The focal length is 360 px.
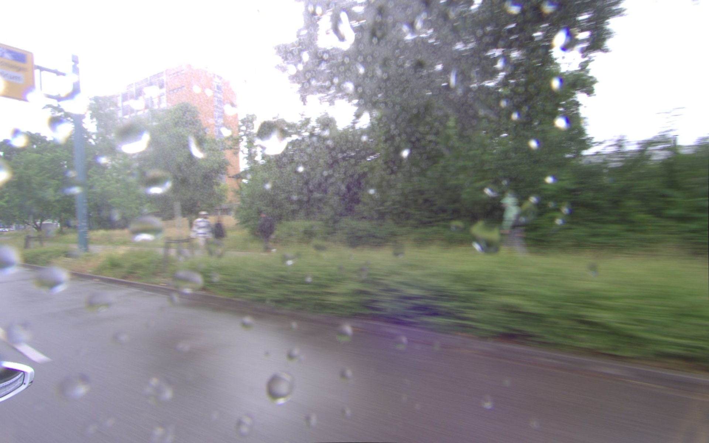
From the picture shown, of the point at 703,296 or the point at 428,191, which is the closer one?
the point at 703,296

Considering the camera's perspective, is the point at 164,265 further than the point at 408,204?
No

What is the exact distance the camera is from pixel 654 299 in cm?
372

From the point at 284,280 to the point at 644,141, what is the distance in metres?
10.3

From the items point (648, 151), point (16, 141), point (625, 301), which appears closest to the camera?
point (625, 301)

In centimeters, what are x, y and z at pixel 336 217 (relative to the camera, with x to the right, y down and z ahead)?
(-73, -42, 1489)

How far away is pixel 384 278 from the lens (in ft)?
17.4

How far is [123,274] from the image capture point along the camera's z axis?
1115 cm

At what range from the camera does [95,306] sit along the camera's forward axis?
23.4 ft

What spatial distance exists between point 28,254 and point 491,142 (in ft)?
64.8

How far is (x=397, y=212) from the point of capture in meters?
12.5

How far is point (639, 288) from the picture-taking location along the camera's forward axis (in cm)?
365

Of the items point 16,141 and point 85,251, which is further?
point 16,141

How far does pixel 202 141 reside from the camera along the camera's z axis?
9999 mm

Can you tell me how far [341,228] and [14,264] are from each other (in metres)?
14.8

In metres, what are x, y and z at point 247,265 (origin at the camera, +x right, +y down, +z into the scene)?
(-2.29, 0.76, 7.70)

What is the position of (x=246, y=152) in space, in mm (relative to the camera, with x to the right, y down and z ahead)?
(-10330, -6952, 34454)

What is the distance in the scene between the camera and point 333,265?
605 centimetres

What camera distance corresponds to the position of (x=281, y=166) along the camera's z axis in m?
23.0

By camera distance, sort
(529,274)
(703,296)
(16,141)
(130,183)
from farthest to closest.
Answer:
(16,141) > (130,183) > (529,274) > (703,296)

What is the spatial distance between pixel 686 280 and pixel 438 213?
28.8 ft

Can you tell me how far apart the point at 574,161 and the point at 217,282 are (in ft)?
31.5

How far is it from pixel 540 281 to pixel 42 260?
18076mm
